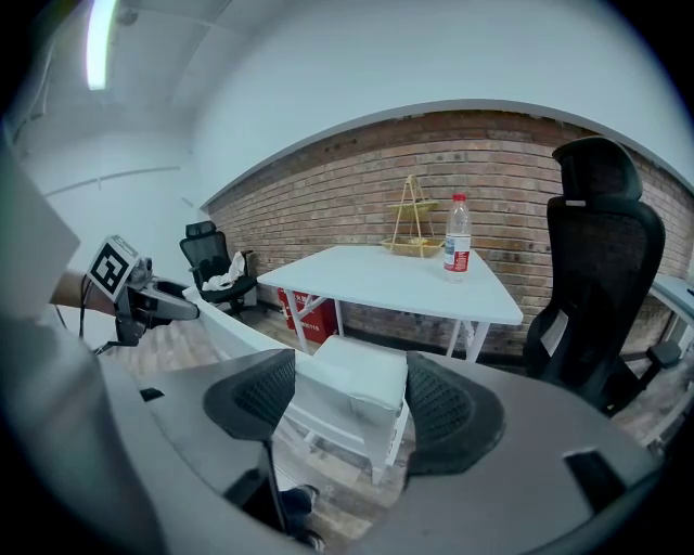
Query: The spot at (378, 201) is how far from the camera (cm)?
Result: Around 85.3 centimeters.
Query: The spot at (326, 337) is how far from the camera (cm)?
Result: Around 117.2 centimeters.
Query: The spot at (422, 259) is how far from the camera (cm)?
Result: Around 59.8 centimeters.
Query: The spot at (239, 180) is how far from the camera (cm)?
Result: Around 128.5 centimeters.
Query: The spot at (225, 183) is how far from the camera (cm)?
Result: Around 131.6 centimeters.
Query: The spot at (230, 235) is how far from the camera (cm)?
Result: Around 181.2 centimeters.
